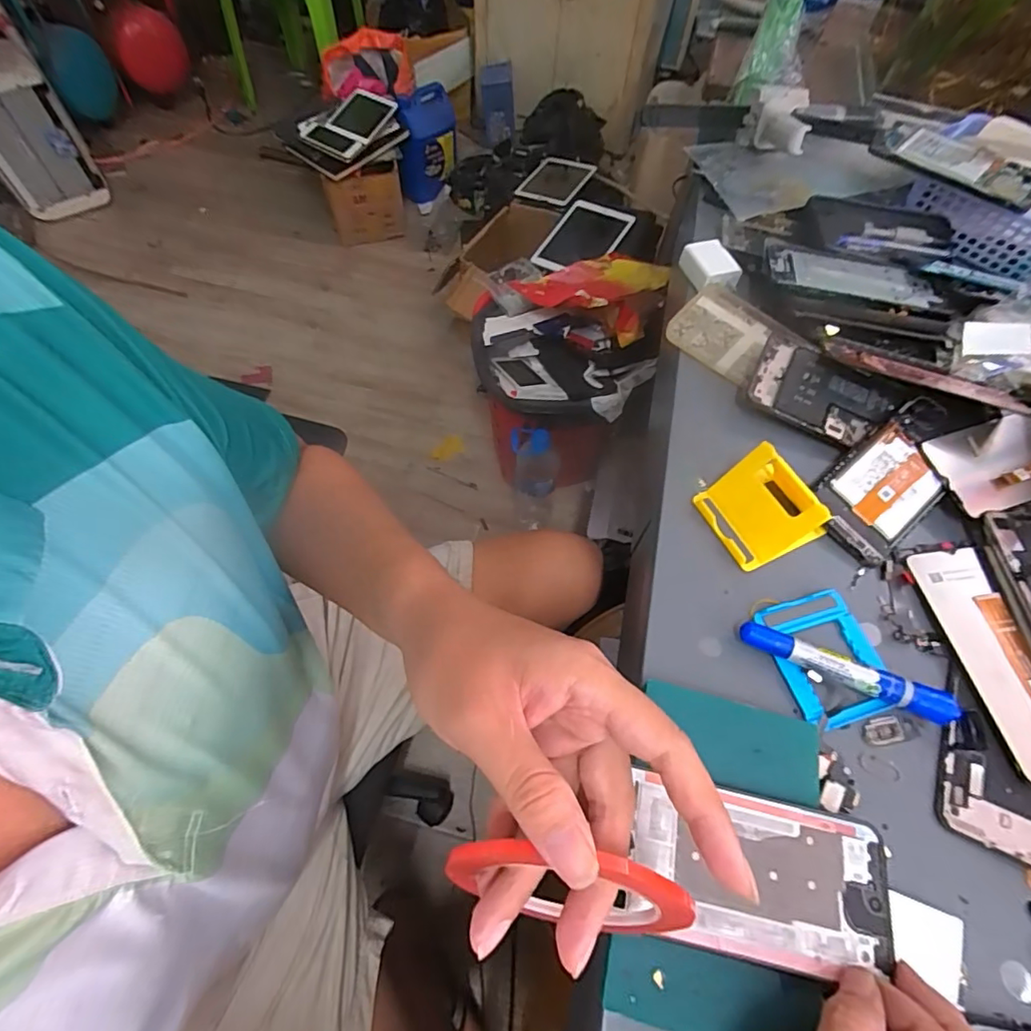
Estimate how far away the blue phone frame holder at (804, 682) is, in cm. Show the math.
Edges: (795, 598), (859, 722)
True size ≈ 9.5 cm
Apparent size = sqrt((859 - 795)^2 + (722 - 598)^2) = 140 px
Focal length ≈ 540 px
Depth = focal length * true size / apparent size = 540 * 9.5 / 140 = 36.6 cm
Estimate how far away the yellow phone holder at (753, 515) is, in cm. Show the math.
Edges: (731, 467), (796, 550)
True size ≈ 7.7 cm
Apparent size = sqrt((796 - 731)^2 + (550 - 467)^2) = 105 px
Depth = focal length * true size / apparent size = 540 * 7.7 / 105 = 39.6 cm
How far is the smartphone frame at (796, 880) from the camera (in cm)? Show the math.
Edges: (633, 849), (889, 913)
True size ≈ 14.2 cm
Apparent size = sqrt((889 - 633)^2 + (913 - 849)^2) = 264 px
Depth = focal length * true size / apparent size = 540 * 14.2 / 264 = 29.0 cm
